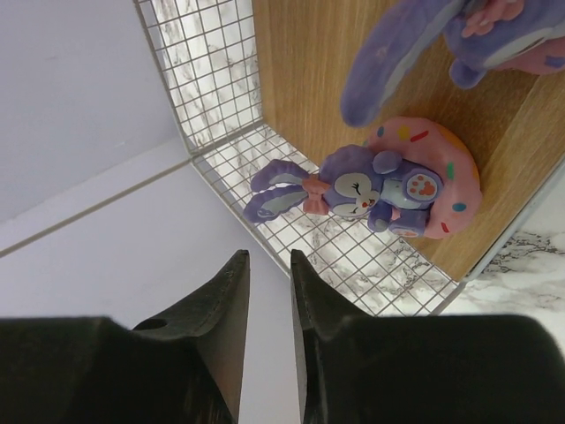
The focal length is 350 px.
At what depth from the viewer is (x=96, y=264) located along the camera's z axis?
49.5 centimetres

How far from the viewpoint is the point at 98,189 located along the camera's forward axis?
1.781ft

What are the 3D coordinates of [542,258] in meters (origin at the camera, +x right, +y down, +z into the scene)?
(0.121, 0.021, 0.160)

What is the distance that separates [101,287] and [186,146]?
32.4cm

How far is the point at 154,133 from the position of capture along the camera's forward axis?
0.566 meters

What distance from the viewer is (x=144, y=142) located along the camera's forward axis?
0.565m

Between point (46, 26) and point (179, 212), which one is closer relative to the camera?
point (46, 26)

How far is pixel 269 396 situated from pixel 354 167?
40.7 cm

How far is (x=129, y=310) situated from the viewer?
47.5 cm

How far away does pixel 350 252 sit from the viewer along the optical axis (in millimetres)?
316

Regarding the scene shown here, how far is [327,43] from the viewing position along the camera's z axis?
0.589 ft

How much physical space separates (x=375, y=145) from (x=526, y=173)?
0.059 meters

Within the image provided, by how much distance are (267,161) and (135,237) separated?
276 mm

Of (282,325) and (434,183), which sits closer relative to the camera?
(434,183)

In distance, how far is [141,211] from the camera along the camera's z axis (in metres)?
0.537

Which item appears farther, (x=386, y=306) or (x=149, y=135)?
(x=149, y=135)

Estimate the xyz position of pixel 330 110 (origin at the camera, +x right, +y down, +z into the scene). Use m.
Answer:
(0.027, -0.062, 0.207)

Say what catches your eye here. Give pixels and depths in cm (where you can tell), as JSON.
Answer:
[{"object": "white wire shelf", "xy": [209, 74]}, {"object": "purple bunny figurine", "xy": [371, 190], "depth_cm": 15.4}]
